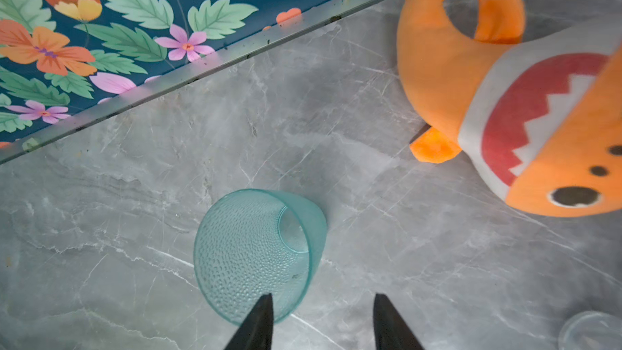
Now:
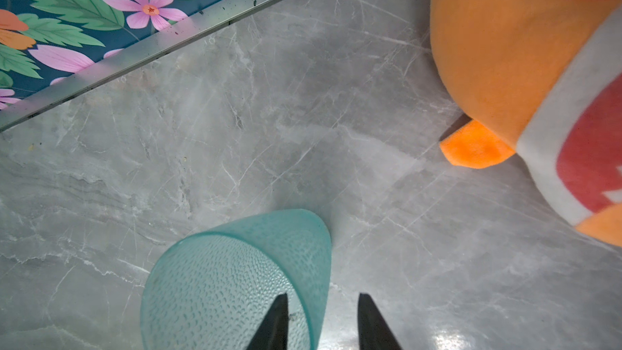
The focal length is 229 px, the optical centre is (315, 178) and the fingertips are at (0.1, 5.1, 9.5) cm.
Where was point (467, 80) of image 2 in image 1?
[422, 97]
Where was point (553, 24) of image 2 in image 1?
[470, 60]
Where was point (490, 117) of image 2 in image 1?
[440, 123]
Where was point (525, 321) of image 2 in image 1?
[482, 286]
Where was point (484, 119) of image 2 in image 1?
[437, 125]
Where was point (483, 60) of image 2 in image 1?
[430, 83]
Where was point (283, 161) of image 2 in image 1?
[289, 161]
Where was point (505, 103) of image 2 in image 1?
[446, 112]
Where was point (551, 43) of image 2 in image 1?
[469, 71]
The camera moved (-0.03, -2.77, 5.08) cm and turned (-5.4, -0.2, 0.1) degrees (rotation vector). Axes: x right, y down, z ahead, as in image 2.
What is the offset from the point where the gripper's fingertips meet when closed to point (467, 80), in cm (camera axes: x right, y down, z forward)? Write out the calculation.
Same point in image 1: (422, 97)
Lens distortion: small
Corrected for the turn = (422, 97) rotated by (5.4, 0.2, -0.1) degrees = (427, 71)
Disparity in x = 427 - 467 = -40 px
Pixels from centre = 427 - 315 = 112 px
Depth = (focal length * move right - pixels from centre * move ahead) / disparity = (229 * (-0.03) - 112 * 5.08) / (-40) = (-6.87 - 568.96) / (-40) = -575.83 / (-40) = 14.4 cm
Right of the camera ≈ 9.5 cm
Down from the camera ≈ -5.7 cm
Offset = (right, down, depth) - fingertips = (9.5, -5.7, 14.4) - (0.1, 5.1, 9.5) = (9.4, -10.8, 4.9) cm
Would closing now pinch that exact spot? no
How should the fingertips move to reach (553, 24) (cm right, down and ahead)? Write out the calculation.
Same point in image 1: (470, 60)
Lens distortion: small
Corrected for the turn = (470, 60) rotated by (5.4, 0.2, -0.1) degrees = (480, 31)
Disparity in x = 480 - 553 = -73 px
Pixels from centre = 480 - 315 = 165 px
Depth = (focal length * move right - pixels from centre * move ahead) / disparity = (229 * (-0.03) - 165 * 5.08) / (-73) = (-6.87 - 838.2) / (-73) = -845.07 / (-73) = 11.6 cm
Right of the camera ≈ 12.1 cm
Down from the camera ≈ -7.3 cm
Offset = (right, down, depth) - fingertips = (12.1, -7.3, 11.6) - (0.1, 5.1, 9.5) = (12.0, -12.4, 2.1) cm
Would closing now pinch that exact spot? no
